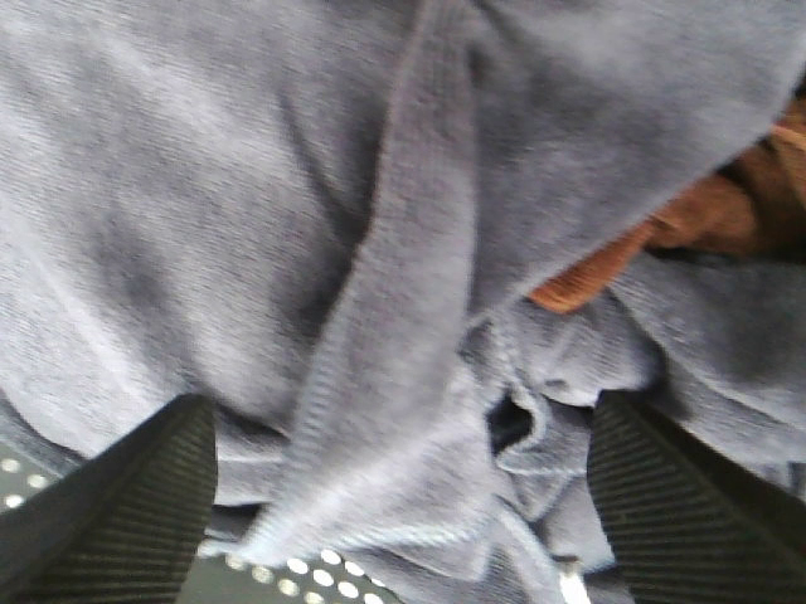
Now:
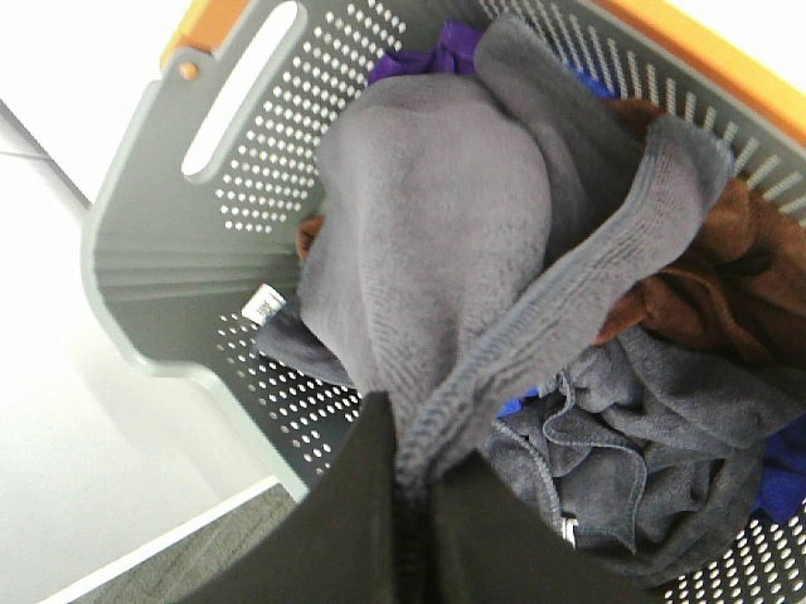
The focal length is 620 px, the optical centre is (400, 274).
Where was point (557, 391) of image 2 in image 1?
[509, 402]
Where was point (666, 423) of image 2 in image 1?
[740, 431]
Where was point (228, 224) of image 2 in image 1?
out of view
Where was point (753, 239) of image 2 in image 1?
out of view
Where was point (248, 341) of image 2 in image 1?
out of view
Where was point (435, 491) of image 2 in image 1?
on the gripper
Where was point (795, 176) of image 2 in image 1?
out of view
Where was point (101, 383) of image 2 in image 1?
out of view
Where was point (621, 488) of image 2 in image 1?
hidden
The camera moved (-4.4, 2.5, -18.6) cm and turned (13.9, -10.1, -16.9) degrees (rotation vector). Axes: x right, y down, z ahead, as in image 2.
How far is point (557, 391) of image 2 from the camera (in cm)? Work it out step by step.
In image 1: (509, 402)
Lens distortion: small
Without the rotation = (509, 402) rotated by (-13.9, 10.1, 16.9) degrees = (568, 627)
Shift in y = 627 − 391 = 236 px
Pixels from centre = 627 − 274 = 353 px
Depth = (focal length × move down − pixels from centre × move ahead) / shift = (620 × 2.5 − 353 × (-18.6)) / 236 = (1550 − (-6565.8)) / 236 = 8115.8 / 236 = 34.4 cm
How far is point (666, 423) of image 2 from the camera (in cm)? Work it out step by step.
In image 1: (740, 431)
Lens distortion: small
Without the rotation = (740, 431) rotated by (-13.9, 10.1, 16.9) degrees = (851, 778)
Shift in y = 778 − 423 = 355 px
Pixels from centre = 778 − 274 = 504 px
Depth = (focal length × move down − pixels from centre × move ahead) / shift = (620 × 2.5 − 504 × (-18.6)) / 355 = (1550 − (-9374.4)) / 355 = 10924.4 / 355 = 30.8 cm
